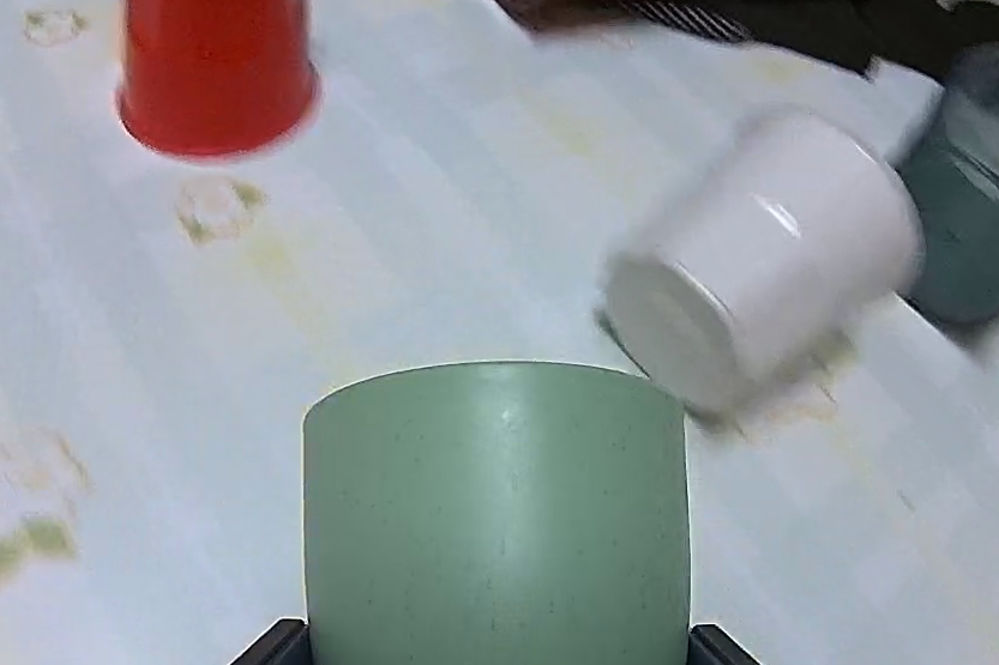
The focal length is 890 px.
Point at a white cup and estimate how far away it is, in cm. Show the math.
Pixel: (794, 231)
Edges: (691, 187), (828, 334)
Apparent size = √((828 - 691)² + (334 - 187)²) = 201 px
True size ≈ 4.8 cm
Distance = focal length · true size / apparent size = 890 · 4.8 / 201 = 21.3 cm
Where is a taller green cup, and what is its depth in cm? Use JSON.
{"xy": [494, 518], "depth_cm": 12.0}
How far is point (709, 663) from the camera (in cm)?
12.7
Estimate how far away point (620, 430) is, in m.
0.129
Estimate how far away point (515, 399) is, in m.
0.124
